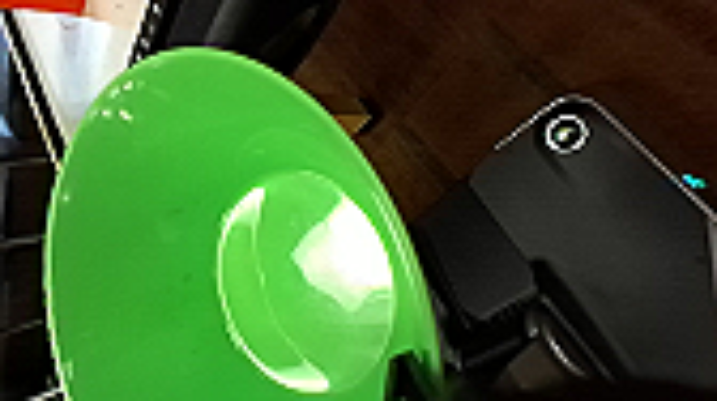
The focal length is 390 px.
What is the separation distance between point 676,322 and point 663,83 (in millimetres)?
449

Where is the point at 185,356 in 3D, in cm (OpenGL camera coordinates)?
(-8.2, -7.5, -18.4)

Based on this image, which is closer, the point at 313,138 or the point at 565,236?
the point at 313,138

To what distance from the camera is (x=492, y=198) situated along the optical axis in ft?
2.154

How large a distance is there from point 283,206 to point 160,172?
59mm

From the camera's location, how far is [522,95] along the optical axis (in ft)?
2.878

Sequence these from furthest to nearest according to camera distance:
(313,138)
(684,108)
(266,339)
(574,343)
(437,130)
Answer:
1. (437,130)
2. (684,108)
3. (574,343)
4. (266,339)
5. (313,138)

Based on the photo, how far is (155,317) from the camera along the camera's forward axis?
18.7 centimetres

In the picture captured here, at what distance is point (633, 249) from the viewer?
20.89 inches

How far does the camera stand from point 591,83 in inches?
31.08

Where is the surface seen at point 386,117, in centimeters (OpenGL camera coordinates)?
(8.1, 23.7, -110.3)

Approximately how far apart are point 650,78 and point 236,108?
84.2cm

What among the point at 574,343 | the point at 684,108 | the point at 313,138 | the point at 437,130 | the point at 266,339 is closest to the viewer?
the point at 313,138

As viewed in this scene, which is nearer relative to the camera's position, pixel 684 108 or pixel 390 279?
pixel 390 279

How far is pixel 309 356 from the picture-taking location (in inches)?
7.13

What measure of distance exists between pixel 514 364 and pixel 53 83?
0.751 meters

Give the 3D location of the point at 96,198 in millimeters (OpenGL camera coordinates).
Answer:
(-119, 1, -176)

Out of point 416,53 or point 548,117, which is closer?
point 548,117

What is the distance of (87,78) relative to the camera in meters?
0.476

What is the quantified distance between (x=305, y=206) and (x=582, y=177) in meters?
0.523

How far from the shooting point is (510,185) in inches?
25.04

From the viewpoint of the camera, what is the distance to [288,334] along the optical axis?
0.612 feet

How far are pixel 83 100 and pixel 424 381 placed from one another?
0.573 meters
